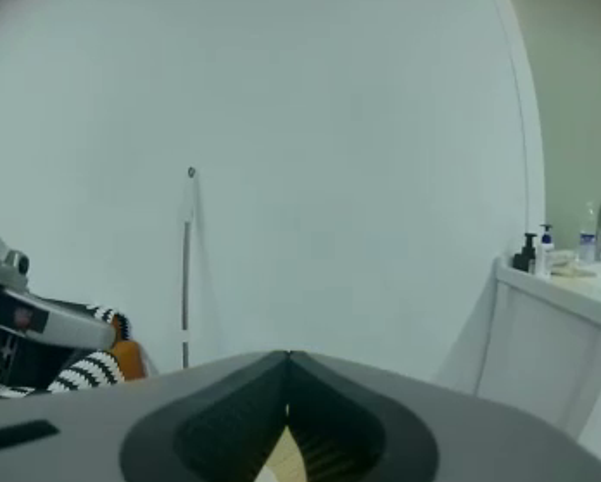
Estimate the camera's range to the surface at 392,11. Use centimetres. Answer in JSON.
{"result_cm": 67.0}
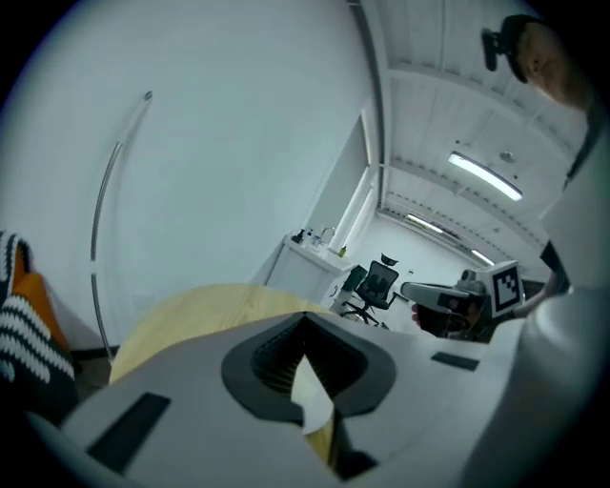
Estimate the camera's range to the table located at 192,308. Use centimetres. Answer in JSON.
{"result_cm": 24.9}
